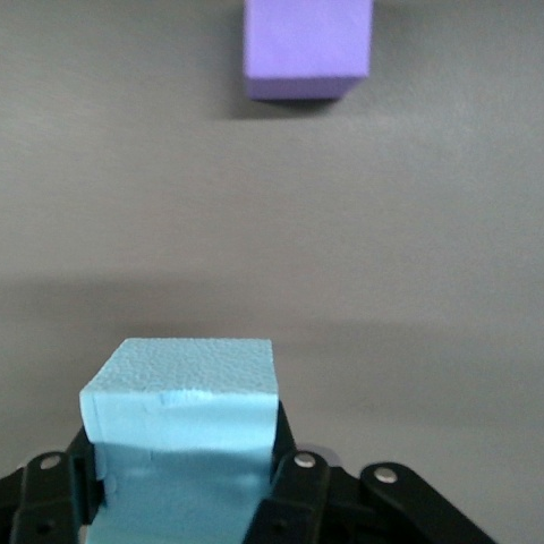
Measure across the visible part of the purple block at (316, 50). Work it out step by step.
Real size ≈ 6.5 cm
Edges: (244, 50), (370, 50)
Apparent size = 370 − 244 = 126 px
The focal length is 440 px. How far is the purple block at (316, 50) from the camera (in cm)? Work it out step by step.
Distance = focal length × real size ÷ apparent size = 440 × 6.5 ÷ 126 = 22.7 cm
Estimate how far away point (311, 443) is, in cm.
32.7
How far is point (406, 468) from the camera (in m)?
0.107
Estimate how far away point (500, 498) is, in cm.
32.3
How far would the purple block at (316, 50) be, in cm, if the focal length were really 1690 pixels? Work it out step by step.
Distance = focal length × real size ÷ apparent size = 1690 × 6.5 ÷ 126 = 87.2 cm
